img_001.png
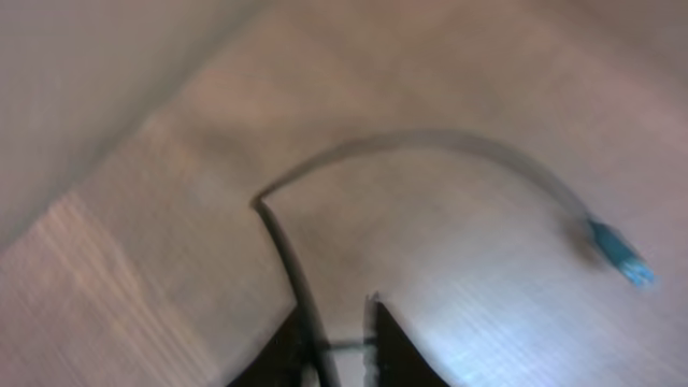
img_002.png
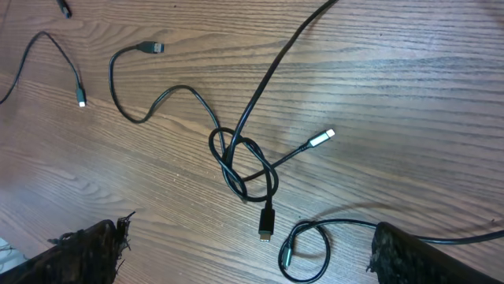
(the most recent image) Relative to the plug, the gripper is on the right.
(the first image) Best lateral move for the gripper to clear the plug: left.
